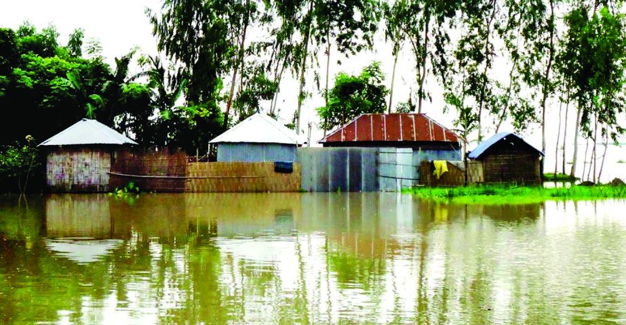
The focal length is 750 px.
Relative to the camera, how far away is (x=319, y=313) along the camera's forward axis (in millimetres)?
6066

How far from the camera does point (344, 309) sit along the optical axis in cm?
620

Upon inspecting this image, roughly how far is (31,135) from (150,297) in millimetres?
26964

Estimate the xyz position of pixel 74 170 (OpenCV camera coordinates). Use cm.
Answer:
(-873, 29, 2745)

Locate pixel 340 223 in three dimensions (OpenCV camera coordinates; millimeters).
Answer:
(502, 1135, 13883)

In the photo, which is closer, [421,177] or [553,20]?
[421,177]

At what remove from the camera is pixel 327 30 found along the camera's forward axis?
39.0m

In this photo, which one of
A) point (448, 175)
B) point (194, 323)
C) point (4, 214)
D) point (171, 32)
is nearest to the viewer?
point (194, 323)

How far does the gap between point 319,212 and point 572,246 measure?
736cm

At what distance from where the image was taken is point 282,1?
37156 mm

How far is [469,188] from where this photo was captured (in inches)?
917

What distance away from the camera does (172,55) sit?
1446 inches

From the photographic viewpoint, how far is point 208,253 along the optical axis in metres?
9.65

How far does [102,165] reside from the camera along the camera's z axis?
27.5 meters

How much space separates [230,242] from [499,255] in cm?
382

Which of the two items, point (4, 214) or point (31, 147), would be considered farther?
point (31, 147)

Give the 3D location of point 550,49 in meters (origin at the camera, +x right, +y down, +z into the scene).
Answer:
(12.48, -5.97, 39.47)

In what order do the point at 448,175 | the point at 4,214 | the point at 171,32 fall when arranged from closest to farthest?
1. the point at 4,214
2. the point at 448,175
3. the point at 171,32

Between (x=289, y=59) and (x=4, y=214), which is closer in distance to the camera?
(x=4, y=214)

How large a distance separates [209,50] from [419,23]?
35.7 feet

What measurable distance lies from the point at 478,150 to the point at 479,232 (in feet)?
53.0

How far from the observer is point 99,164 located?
90.0ft

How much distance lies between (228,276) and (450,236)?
4.66 meters
